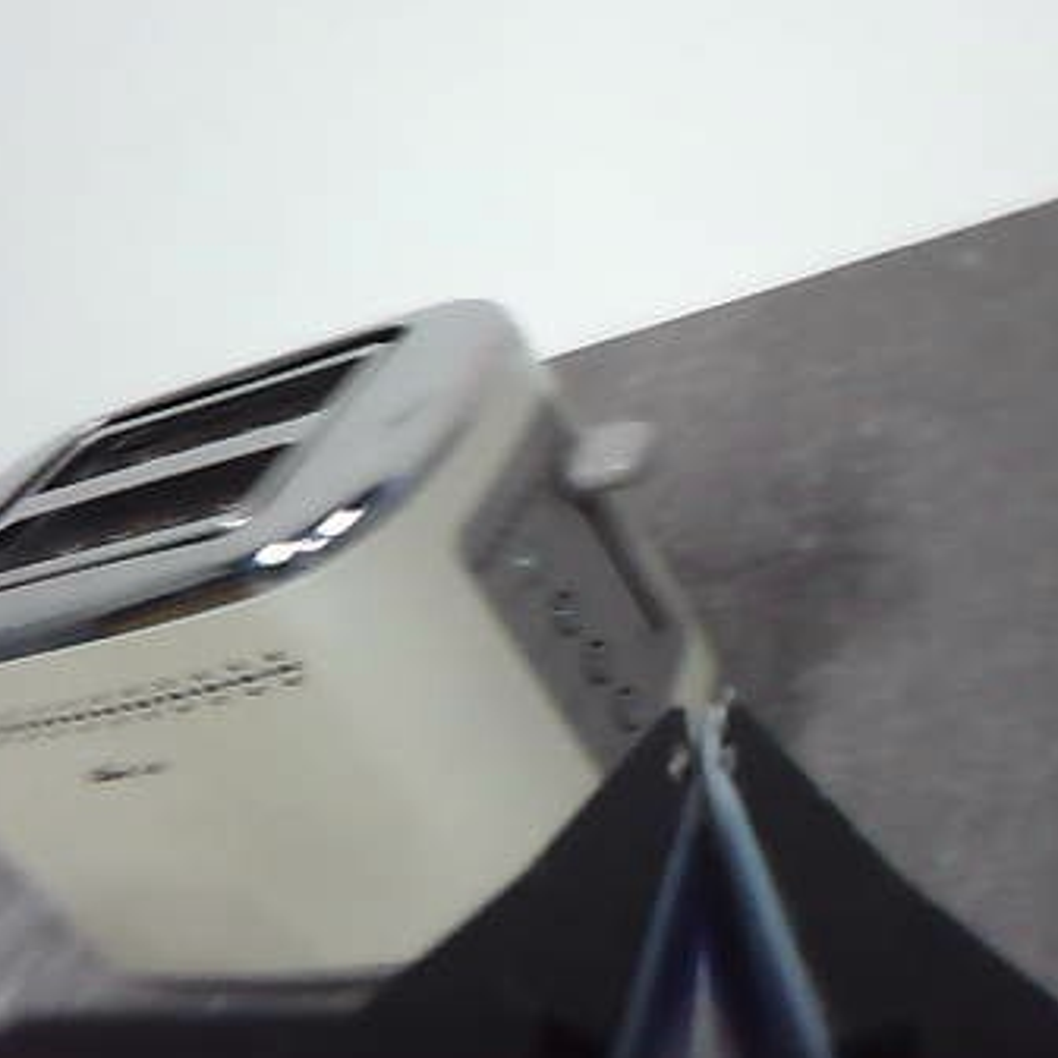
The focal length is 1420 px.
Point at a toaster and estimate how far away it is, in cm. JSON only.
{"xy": [272, 662], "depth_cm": 39.1}
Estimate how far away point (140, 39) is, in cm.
85.1
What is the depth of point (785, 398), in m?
0.73
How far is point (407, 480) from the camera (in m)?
0.39
